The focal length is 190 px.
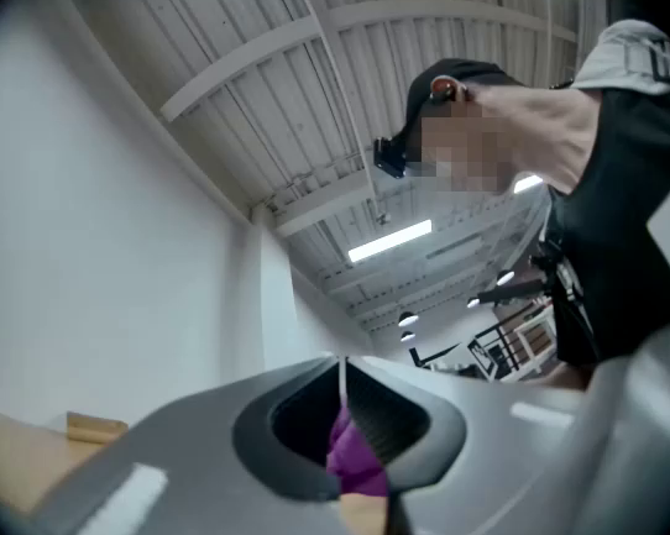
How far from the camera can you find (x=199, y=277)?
1.112 m

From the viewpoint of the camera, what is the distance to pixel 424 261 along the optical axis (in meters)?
3.207

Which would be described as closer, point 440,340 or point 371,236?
point 371,236

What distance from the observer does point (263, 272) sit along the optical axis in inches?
55.86

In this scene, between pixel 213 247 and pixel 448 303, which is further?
pixel 448 303

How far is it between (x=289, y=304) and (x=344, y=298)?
6.438ft

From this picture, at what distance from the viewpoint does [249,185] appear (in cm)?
178.9

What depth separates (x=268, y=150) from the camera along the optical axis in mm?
1568

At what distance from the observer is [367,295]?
359.2cm

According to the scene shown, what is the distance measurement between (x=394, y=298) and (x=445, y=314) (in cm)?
148.8

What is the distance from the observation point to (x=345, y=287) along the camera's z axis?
2.997 meters

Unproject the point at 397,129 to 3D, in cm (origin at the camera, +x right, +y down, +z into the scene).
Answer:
(66.1, -147.1, 165.1)

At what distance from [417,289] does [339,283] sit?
168.7 centimetres

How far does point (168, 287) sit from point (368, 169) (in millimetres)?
1842

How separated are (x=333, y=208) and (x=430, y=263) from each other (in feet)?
7.991

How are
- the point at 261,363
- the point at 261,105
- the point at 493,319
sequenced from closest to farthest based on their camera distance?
the point at 261,363, the point at 261,105, the point at 493,319

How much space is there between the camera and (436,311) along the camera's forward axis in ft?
13.138

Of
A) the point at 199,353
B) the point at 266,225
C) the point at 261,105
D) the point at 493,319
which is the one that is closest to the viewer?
the point at 199,353

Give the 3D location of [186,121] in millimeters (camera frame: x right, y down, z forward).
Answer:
(-1263, -1237, 1077)

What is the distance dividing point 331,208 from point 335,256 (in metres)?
1.077

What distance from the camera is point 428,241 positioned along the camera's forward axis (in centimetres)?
290.8

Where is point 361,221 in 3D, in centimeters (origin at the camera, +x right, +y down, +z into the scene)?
(35.5, -61.1, 242.3)

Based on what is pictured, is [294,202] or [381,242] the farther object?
[381,242]
